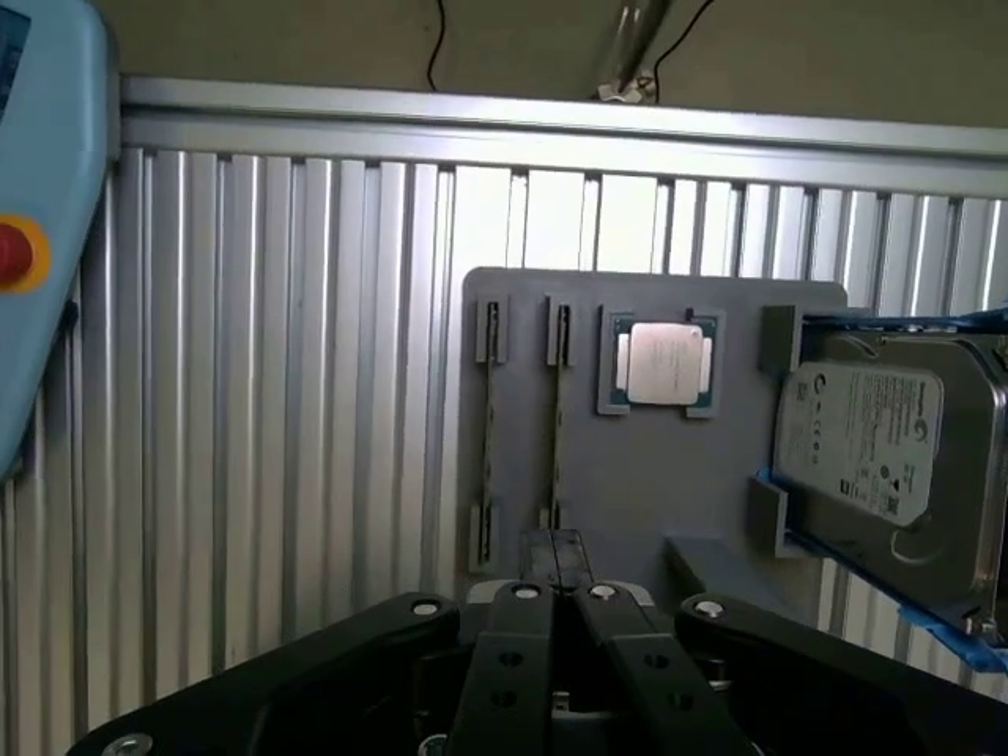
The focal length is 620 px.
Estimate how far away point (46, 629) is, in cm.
35.5
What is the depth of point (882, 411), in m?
0.245
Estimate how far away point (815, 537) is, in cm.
29.3
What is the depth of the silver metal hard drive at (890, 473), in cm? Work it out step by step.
Real span ≈ 10.1 cm
Edges: (890, 333), (890, 591)
Span in the image = 591 - 333 = 258 px
Distance from the camera = focal length × real span / span in the image = 620 × 10.1 / 258 = 24.3 cm
